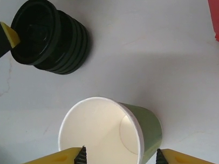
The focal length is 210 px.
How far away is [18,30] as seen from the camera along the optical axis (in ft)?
1.00

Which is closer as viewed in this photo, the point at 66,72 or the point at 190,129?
the point at 190,129

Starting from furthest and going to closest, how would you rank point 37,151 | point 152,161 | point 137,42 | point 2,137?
point 2,137, point 37,151, point 137,42, point 152,161

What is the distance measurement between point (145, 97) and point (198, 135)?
0.08 metres

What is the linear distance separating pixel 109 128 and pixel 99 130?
0.082ft

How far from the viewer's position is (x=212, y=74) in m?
0.24

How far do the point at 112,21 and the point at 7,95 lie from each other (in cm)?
26.9

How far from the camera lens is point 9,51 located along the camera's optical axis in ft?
1.46

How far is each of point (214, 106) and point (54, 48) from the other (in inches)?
8.31

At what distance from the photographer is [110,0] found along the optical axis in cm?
32.9

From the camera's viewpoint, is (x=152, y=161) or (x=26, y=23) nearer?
(x=152, y=161)

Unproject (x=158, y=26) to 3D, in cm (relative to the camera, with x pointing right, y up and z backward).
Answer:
(6.6, 7.5, -28.4)

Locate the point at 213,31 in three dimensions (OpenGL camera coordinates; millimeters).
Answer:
(125, 61, -248)

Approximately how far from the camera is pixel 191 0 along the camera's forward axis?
0.869 ft

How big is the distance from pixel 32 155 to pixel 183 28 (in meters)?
0.33

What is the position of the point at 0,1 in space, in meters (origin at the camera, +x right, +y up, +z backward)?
(-0.242, 0.181, -0.481)

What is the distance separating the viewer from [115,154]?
26.0 cm

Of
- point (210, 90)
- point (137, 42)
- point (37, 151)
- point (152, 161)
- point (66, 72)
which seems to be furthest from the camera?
point (37, 151)

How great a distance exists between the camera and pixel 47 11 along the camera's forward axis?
0.30 meters

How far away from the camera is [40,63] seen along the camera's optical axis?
0.964 feet

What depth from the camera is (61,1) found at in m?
0.38

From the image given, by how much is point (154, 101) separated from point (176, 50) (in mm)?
72

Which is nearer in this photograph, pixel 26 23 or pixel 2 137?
pixel 26 23
